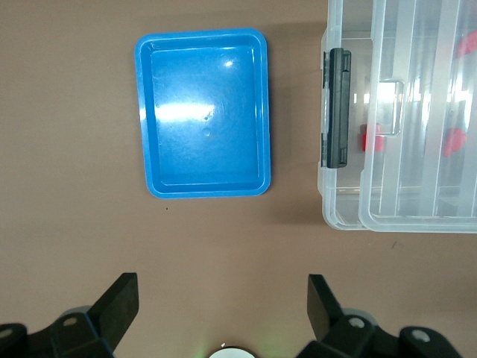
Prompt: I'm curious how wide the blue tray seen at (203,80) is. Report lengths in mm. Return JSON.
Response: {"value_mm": 260}

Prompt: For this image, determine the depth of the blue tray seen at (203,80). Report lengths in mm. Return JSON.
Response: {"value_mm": 600}

